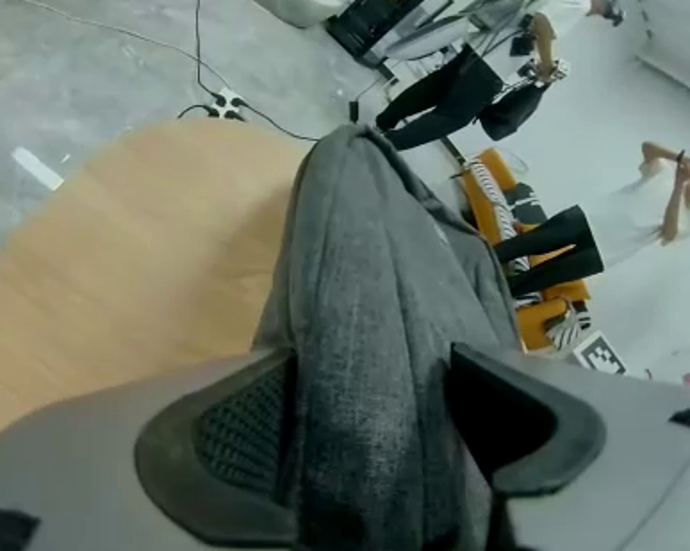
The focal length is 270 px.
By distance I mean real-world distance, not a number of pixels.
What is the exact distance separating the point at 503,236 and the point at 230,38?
74.91 inches

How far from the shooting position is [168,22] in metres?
0.660

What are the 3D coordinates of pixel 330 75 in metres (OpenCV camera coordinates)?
(-0.118, -1.223, 1.378)

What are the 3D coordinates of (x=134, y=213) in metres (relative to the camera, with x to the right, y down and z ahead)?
(-0.140, -0.035, 0.154)

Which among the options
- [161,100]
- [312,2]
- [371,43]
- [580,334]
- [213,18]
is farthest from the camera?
[371,43]

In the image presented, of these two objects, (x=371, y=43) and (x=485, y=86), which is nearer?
(x=485, y=86)

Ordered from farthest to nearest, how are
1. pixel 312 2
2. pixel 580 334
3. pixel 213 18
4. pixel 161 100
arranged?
pixel 580 334 → pixel 312 2 → pixel 213 18 → pixel 161 100

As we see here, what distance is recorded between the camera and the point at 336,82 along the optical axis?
1.384m

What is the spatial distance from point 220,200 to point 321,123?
3.697 ft

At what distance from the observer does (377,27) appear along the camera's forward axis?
160.2 centimetres

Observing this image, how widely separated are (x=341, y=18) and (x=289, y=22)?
60.5 cm

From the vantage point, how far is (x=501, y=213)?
1.660 m

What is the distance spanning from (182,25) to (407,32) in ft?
6.241

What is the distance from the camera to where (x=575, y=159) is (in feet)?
6.169

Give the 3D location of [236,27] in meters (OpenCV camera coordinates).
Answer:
(-0.567, -1.143, 0.917)

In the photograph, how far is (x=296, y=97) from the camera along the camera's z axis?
1.064 m

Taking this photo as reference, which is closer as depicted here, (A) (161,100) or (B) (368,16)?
(A) (161,100)

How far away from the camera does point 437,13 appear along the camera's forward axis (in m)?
1.497

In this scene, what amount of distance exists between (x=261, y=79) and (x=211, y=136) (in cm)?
102.3

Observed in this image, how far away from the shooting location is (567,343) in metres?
1.354

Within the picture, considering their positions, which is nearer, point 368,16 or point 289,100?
point 289,100

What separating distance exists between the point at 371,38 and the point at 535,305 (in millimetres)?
2323

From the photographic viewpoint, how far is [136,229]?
0.152 metres
